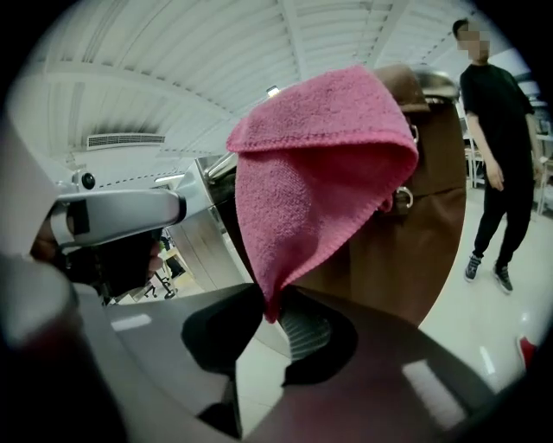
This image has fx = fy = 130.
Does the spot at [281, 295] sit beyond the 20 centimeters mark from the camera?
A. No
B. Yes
A

